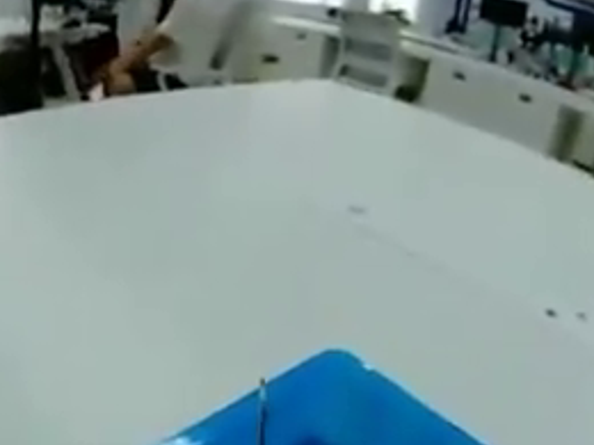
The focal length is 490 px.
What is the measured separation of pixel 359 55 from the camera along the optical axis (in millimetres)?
2877

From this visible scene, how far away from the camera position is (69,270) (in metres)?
0.300

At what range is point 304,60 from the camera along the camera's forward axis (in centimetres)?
315.5

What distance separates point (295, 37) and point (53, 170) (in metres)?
3.010

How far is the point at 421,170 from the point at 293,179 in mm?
190

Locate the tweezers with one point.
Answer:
(263, 434)

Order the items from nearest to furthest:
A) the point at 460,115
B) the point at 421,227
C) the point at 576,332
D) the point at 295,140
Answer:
the point at 576,332 → the point at 421,227 → the point at 295,140 → the point at 460,115

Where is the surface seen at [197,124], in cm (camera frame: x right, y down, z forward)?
(-13.3, -13.4, 63.6)

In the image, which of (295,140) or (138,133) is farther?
(295,140)

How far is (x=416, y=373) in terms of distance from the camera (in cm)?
26.6

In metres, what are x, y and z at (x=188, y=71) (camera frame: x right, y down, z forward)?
(-0.492, -0.703, 2.129)

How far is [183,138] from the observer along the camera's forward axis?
0.576m

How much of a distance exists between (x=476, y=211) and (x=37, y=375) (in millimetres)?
447

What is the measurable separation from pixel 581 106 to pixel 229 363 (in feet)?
8.866

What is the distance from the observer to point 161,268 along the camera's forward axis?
320 millimetres

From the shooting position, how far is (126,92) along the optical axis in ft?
6.640

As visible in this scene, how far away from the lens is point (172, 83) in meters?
2.061

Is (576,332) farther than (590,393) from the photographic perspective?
Yes
